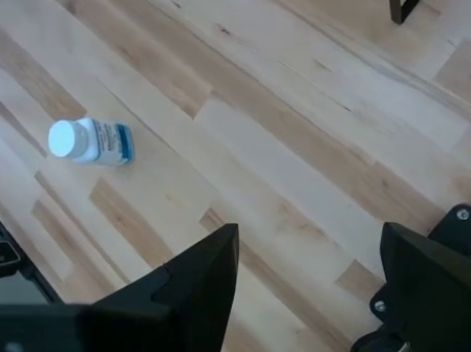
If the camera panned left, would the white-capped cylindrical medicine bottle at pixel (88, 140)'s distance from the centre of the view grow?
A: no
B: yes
A: no
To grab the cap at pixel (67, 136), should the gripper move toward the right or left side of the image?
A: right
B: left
B: left
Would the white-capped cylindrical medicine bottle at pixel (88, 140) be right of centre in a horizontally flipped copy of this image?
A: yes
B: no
A: yes
